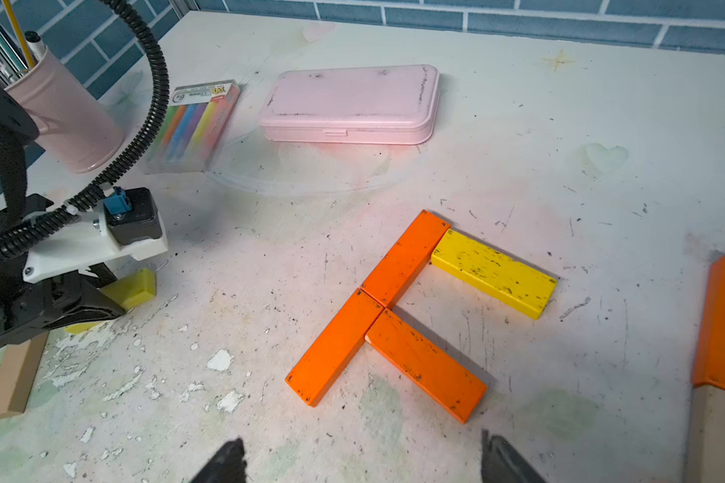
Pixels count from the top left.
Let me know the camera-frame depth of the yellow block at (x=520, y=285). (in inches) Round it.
10 in
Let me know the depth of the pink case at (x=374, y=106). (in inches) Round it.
14 in
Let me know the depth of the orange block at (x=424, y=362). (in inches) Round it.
10 in
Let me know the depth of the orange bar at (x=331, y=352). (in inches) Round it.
10 in
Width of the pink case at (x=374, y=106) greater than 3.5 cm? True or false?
true
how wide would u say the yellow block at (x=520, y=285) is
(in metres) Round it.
0.03 m
